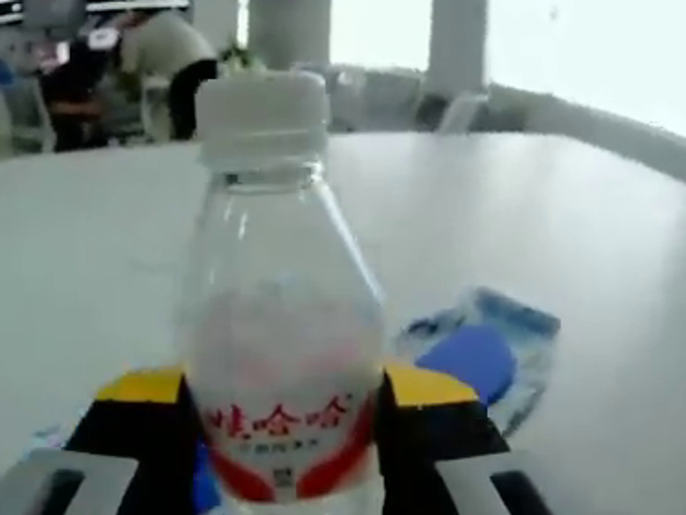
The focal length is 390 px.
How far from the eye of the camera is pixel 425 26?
2.968 metres

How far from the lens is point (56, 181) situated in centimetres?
60.2

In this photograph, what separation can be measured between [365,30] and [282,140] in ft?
14.028

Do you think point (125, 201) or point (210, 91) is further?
point (125, 201)

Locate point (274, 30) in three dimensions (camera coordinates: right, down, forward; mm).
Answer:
(-980, -3517, 5287)

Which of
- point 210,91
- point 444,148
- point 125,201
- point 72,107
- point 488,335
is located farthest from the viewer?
point 72,107

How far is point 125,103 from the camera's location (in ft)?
7.682

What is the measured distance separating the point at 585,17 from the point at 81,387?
2.755 metres

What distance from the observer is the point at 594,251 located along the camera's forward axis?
54.2cm

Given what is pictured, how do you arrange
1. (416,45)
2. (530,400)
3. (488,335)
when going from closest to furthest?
(530,400) < (488,335) < (416,45)

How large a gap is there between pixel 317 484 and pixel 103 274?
0.377 meters

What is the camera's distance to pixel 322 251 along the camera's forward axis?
8.4 cm

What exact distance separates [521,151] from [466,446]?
1.300 meters

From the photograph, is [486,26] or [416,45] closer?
[486,26]

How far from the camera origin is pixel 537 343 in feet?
1.073

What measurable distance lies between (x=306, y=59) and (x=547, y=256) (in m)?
4.984

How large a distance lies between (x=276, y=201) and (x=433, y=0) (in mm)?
3455

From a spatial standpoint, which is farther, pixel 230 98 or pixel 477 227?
pixel 477 227

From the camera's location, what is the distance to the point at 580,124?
2.010m

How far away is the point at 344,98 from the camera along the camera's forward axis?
2475mm

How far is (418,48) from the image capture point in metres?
3.119

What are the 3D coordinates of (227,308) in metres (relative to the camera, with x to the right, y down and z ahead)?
(-0.024, 0.011, 0.079)

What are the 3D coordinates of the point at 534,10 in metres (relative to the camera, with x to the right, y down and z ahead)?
(1.384, -1.581, 2.038)
